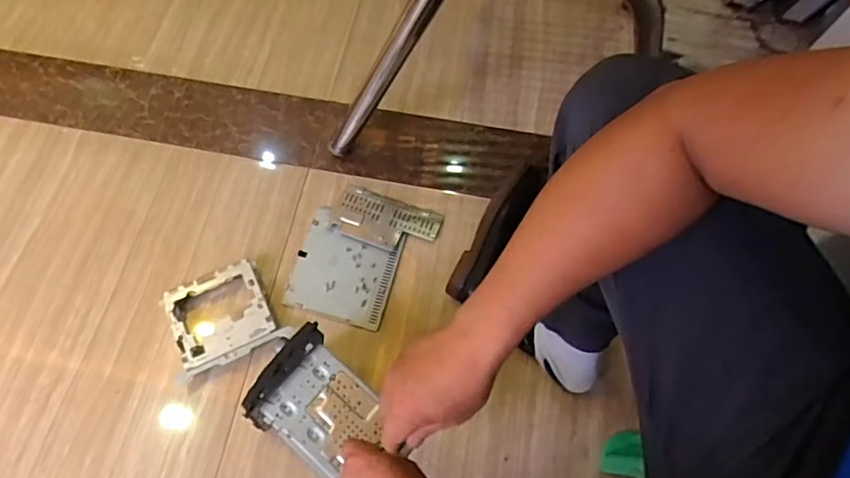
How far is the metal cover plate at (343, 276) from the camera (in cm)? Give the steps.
Edges: (330, 208), (298, 310)
True size ~ 17.1 cm
Size in pixels = sqrt((330 - 298)**2 + (310 - 208)**2) = 107 px
Focal length ~ 550 px
Distance = focal length * true size / size in pixels = 550 * 17.1 / 107 = 87.9 cm
